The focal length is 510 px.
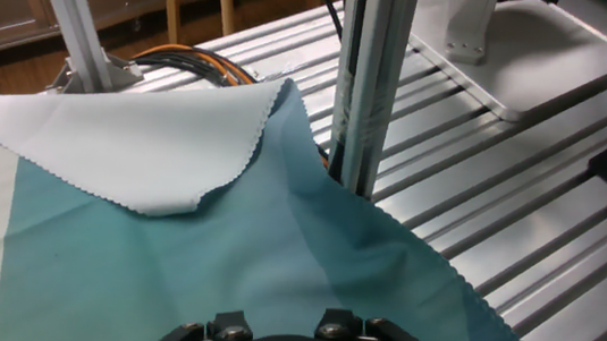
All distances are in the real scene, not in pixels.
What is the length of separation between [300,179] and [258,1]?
191.4cm

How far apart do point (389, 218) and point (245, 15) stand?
1895 mm

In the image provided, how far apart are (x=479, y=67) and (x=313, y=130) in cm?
22.2

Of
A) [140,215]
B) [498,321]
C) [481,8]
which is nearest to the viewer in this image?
[498,321]

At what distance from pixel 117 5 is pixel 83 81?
1459 mm

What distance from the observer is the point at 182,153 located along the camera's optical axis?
19.71 inches

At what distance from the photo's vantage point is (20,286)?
405 millimetres

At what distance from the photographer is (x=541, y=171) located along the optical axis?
1.700 feet

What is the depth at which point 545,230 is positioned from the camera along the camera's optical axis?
470 millimetres

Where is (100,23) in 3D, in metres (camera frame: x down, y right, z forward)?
(-0.518, -0.714, 1.801)

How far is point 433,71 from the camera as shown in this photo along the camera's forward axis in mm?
623

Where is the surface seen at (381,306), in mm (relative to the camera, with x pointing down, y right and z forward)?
(107, 62, 405)

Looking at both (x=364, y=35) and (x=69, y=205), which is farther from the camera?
(x=69, y=205)

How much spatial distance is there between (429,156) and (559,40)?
0.918 feet

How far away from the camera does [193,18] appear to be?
6.756 feet

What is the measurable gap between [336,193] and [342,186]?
0.01m

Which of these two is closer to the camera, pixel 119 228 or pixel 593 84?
pixel 119 228

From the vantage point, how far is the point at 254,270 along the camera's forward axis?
1.392 feet

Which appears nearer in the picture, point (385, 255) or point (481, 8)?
point (385, 255)

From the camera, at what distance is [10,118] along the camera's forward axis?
20.35 inches

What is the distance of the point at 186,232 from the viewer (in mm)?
446

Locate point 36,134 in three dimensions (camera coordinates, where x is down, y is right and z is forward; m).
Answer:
(-0.036, -0.267, 0.510)

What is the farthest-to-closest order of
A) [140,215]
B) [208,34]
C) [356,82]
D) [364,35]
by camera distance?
1. [208,34]
2. [140,215]
3. [356,82]
4. [364,35]
